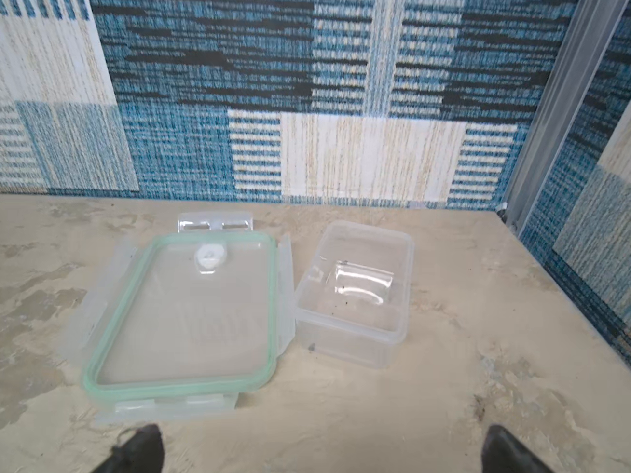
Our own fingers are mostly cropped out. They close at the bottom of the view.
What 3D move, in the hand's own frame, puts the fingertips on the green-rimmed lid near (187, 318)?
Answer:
Move the gripper 125 millimeters to the left, 83 millimeters down and 179 millimeters forward.
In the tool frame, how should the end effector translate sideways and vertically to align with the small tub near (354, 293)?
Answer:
The alignment correction needed for the small tub near (354, 293) in the tool frame is 28 millimeters to the right and 83 millimeters down.
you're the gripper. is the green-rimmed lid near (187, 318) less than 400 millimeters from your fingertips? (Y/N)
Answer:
Y
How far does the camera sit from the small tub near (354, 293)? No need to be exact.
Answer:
Around 330 millimeters.
